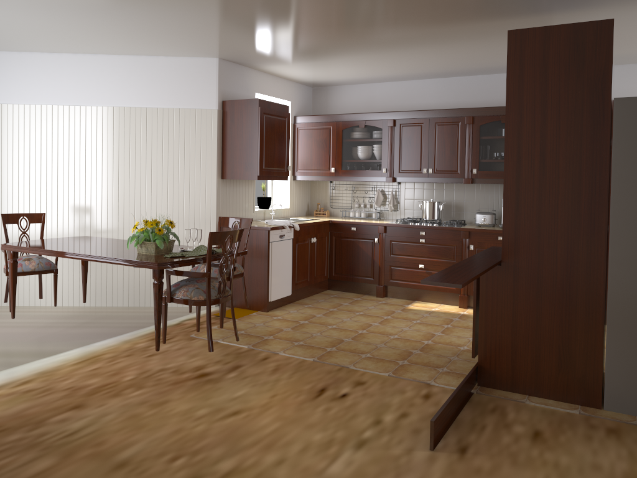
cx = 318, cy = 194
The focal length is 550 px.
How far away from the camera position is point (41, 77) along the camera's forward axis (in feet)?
17.4

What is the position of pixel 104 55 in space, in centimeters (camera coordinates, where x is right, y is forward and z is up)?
(-207, 532, 135)

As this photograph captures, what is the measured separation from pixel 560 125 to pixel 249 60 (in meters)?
3.25

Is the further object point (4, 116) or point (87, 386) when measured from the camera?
point (4, 116)

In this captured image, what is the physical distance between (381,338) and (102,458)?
2.43 metres

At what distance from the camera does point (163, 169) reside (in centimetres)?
538

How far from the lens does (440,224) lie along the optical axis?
5.81 m

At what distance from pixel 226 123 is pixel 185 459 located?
352 centimetres

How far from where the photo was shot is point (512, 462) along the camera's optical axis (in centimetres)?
252

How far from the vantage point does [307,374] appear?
3.59 m

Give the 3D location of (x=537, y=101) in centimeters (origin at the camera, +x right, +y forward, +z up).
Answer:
(129, 324, 55)

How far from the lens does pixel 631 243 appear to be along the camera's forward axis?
3020 mm

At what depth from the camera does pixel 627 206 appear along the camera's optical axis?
3024 mm

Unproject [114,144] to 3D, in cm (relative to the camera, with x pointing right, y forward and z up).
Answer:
(-198, 534, 49)

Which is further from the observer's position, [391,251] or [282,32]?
[391,251]

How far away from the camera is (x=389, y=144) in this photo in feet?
19.8

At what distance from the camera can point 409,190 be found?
6.43 meters

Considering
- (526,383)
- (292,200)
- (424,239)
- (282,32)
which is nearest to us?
(526,383)

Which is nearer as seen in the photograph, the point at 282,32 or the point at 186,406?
the point at 186,406

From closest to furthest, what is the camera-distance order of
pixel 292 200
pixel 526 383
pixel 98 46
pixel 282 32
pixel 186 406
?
pixel 186 406 → pixel 526 383 → pixel 282 32 → pixel 98 46 → pixel 292 200

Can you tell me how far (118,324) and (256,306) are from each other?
1250 mm

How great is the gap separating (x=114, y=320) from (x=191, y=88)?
229 centimetres

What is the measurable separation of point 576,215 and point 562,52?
94cm
